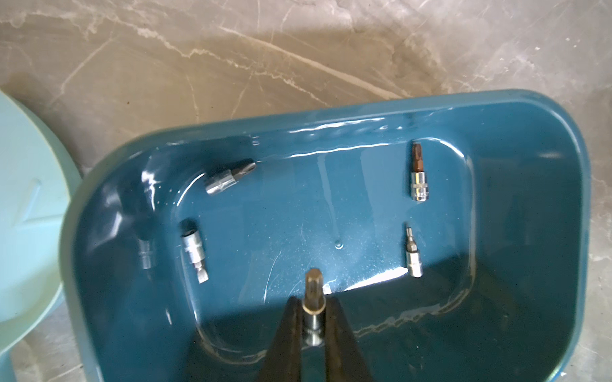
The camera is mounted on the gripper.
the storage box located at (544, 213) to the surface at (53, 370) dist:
0.330 m.
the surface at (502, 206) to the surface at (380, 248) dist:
0.089 m.
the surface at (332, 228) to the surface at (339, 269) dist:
0.031 m.
